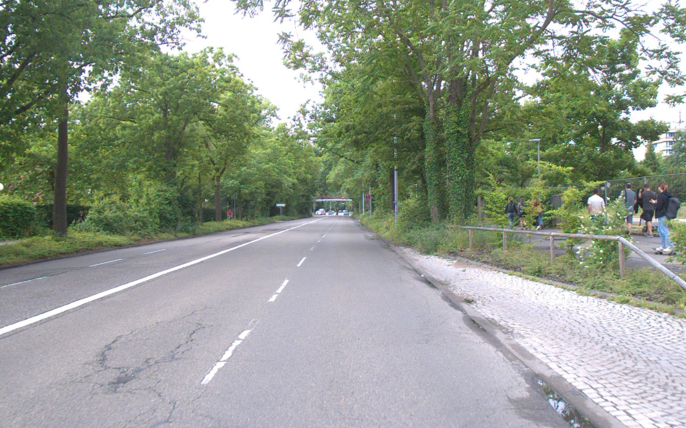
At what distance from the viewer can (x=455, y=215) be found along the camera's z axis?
21.6 m

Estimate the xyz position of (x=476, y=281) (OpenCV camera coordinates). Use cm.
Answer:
(262, 127, 1211)

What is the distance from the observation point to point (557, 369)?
5.67 metres

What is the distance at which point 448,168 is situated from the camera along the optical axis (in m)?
22.0

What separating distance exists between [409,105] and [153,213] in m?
19.1

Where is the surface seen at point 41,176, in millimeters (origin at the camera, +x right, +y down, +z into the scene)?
(-19610, -2317, 40426)

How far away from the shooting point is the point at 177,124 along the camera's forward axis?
40.8m

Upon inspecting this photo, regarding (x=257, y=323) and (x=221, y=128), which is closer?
(x=257, y=323)

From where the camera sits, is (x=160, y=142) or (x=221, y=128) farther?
(x=221, y=128)

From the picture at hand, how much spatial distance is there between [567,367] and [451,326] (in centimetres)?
234

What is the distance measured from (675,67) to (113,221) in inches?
999

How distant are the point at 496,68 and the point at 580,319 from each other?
11.8 metres

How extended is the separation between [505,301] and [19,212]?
1356 inches

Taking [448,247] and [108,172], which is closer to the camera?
[448,247]

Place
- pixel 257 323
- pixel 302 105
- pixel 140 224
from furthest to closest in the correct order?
pixel 302 105 → pixel 140 224 → pixel 257 323

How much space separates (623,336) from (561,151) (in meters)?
28.7

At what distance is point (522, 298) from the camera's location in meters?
9.88

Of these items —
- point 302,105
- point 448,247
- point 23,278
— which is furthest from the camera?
point 302,105

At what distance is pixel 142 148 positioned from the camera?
140 feet

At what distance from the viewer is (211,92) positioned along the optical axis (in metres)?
40.7

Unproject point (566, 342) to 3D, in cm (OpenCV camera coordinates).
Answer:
(245, 134, 674)

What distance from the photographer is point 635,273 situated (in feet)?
32.7

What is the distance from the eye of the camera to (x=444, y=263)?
52.1 ft
